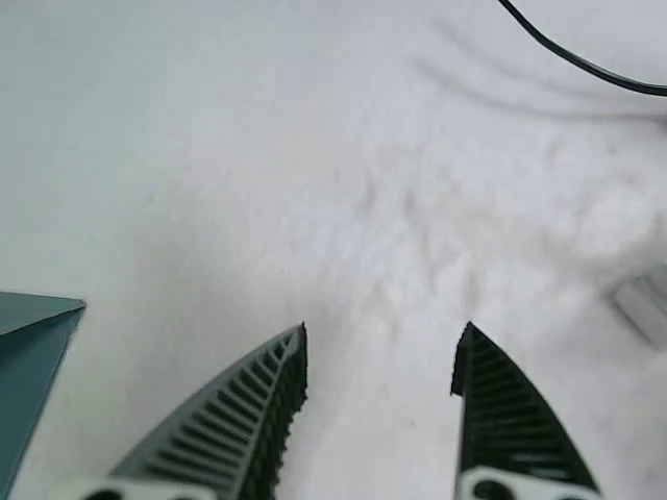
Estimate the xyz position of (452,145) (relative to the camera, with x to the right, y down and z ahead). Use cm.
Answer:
(6.2, -5.5, 24.6)

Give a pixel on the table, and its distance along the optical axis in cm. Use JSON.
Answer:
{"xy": [207, 155], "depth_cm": 27.0}

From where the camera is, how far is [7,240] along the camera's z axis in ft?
0.867

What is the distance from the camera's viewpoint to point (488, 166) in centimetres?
23.6

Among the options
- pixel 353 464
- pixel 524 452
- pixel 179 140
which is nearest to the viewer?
pixel 524 452

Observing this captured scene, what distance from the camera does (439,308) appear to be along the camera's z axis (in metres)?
0.207

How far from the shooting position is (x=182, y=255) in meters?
0.241

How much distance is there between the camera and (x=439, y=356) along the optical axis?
0.198m

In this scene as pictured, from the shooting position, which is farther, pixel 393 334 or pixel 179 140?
pixel 179 140

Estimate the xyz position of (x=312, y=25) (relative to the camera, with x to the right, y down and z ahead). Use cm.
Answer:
(-1.4, -14.7, 30.8)

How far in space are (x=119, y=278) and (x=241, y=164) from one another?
0.088m

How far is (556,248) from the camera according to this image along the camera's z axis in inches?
8.32

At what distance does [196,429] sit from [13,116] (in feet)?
1.043

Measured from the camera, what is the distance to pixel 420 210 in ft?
0.757

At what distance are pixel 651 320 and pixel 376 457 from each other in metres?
0.120

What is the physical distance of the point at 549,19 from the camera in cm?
27.6

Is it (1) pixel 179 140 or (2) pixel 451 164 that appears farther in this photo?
(1) pixel 179 140

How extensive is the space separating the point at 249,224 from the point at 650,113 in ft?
0.688
